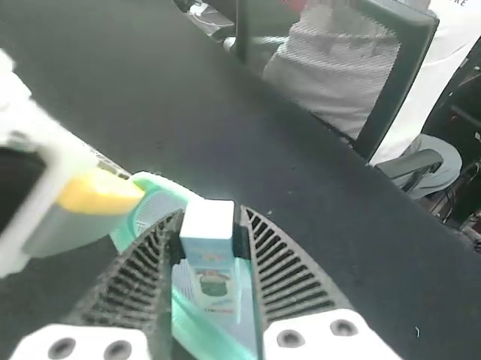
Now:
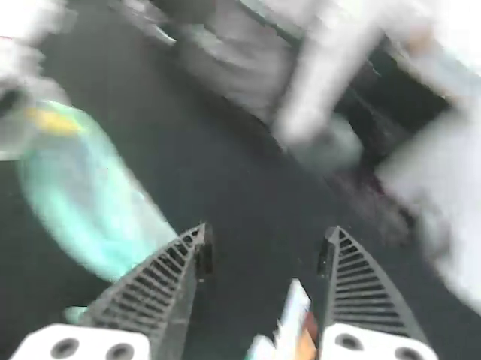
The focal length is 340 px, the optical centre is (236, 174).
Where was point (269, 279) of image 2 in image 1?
out of view
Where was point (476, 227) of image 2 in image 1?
out of view
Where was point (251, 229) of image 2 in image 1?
hidden
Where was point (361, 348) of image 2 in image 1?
on the gripper
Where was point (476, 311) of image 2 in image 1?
out of view
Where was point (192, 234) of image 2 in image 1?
on the gripper
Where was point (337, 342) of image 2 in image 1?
on the gripper
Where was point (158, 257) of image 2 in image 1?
on the gripper
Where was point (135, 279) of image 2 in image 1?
on the gripper
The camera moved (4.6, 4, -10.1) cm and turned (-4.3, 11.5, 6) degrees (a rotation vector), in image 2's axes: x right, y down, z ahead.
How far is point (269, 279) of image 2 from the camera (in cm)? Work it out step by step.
Same point in image 1: out of view, so can't triangulate
Depth ~ 40.1 cm
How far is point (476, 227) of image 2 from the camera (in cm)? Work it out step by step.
Same point in image 1: out of view, so can't triangulate
Depth ~ 63.9 cm
